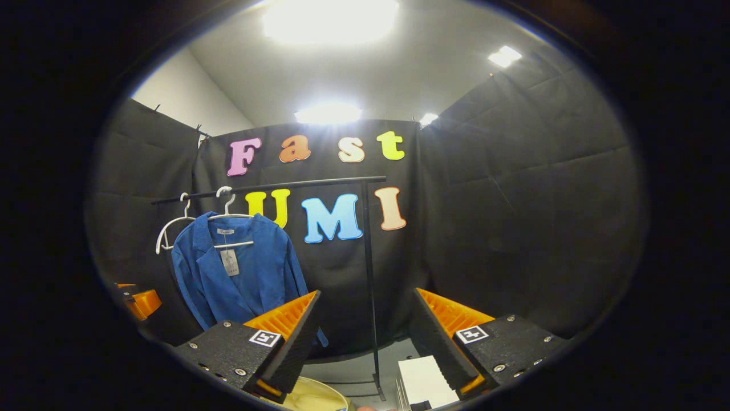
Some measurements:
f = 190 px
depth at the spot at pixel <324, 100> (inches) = 107.2
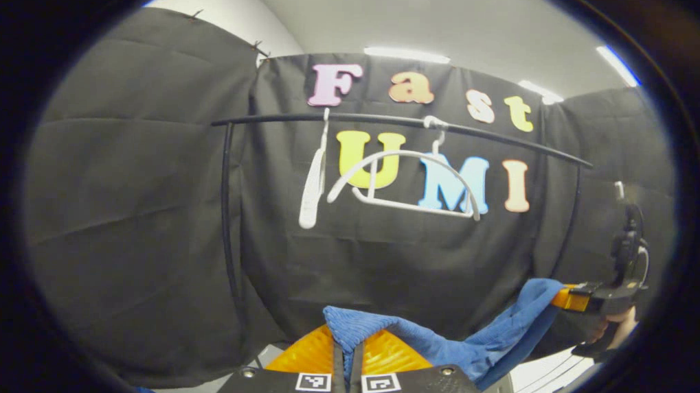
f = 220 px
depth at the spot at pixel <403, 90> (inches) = 42.5
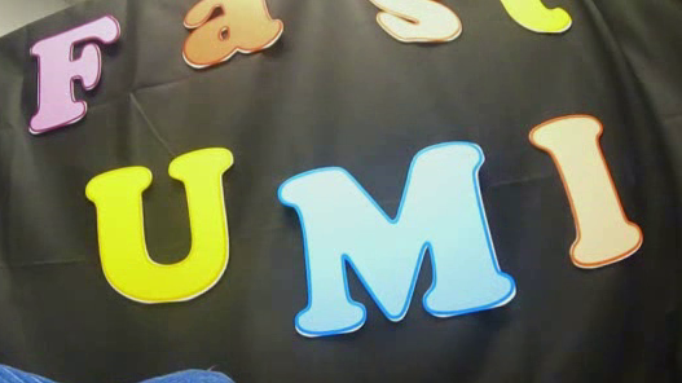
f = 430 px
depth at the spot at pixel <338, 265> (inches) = 26.9
